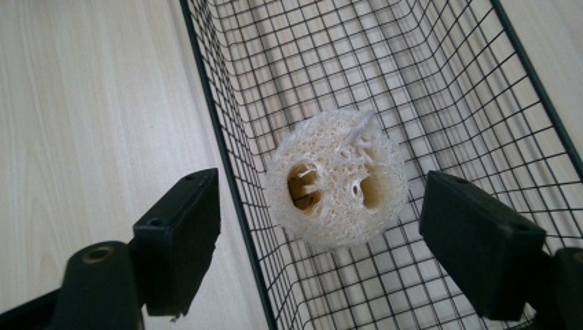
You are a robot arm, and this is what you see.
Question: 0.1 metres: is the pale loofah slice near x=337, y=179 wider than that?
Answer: No.

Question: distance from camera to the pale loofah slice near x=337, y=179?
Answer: Its depth is about 13.0 centimetres.

